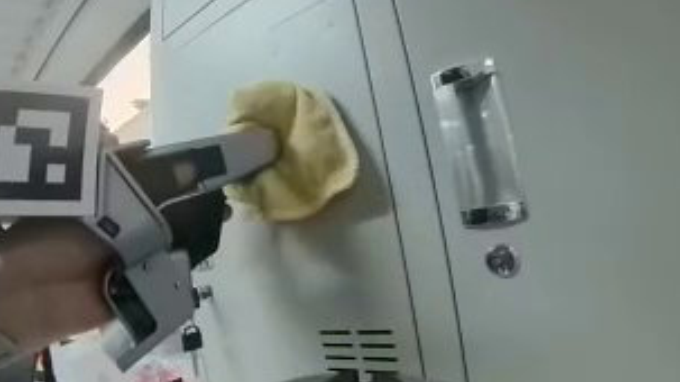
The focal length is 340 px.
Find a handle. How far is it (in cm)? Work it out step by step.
Pixel: (472, 115)
Edges: (448, 152), (513, 138)
Span in the image = sqrt((513 - 448)**2 + (152 - 138)**2) = 66 px
Real span ~ 4.3 cm
Distance from the camera = focal length * real span / span in the image = 340 * 4.3 / 66 = 22.2 cm
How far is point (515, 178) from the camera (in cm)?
20.2
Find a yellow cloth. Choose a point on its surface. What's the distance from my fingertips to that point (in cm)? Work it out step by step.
Where the fingertips would meet: pixel (348, 374), depth ~ 10.7 cm
Yellow cloth: pixel (317, 162), depth ~ 24.2 cm
Ahead = object depth - fingertip depth = 24.2 - 10.7 = 13.5 cm
Right of the fingertips ~ -3.1 cm
Down from the fingertips ~ -9.1 cm
Straight-line distance = sqrt(ahead**2 + right**2 + down**2) = sqrt(13.5**2 + (-3.1)**2 + (-9.1)**2) = 16.6 cm
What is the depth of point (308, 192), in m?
0.246
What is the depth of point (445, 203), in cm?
22.3
